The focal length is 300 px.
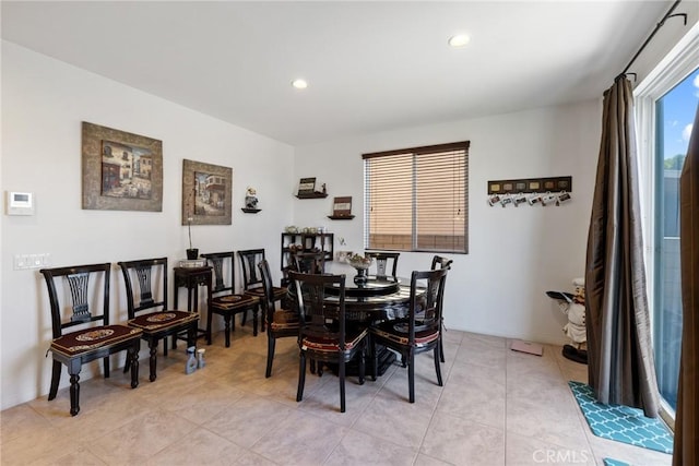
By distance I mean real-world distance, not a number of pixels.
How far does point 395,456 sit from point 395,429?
247 millimetres

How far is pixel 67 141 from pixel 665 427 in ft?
16.7

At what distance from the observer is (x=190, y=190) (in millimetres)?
3588

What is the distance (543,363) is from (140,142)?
469cm

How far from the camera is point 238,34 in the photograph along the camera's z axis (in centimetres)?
215

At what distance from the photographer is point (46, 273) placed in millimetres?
2359

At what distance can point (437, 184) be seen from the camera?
4.11 meters

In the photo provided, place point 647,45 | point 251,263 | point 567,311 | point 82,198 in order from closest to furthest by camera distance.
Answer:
point 647,45
point 82,198
point 567,311
point 251,263

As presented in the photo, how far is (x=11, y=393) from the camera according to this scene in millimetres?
2277

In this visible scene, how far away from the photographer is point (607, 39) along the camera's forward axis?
2203 mm

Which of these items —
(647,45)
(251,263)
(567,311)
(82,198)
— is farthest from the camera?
(251,263)

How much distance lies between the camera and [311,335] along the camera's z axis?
2.36 meters

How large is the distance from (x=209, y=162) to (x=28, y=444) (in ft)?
9.76

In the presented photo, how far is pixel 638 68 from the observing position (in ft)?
7.53

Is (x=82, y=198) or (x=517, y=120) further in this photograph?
(x=517, y=120)

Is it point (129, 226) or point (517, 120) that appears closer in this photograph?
point (129, 226)

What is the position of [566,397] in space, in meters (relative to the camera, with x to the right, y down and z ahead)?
(1.75, 1.33, 2.40)

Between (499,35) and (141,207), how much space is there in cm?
359

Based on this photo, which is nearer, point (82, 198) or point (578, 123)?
point (82, 198)

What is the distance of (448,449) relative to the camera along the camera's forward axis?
1854mm

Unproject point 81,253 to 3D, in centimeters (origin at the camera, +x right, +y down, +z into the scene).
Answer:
(-241, 19, 268)

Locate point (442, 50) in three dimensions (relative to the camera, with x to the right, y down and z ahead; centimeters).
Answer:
(73, -143, 234)

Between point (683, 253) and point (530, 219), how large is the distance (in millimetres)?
2667
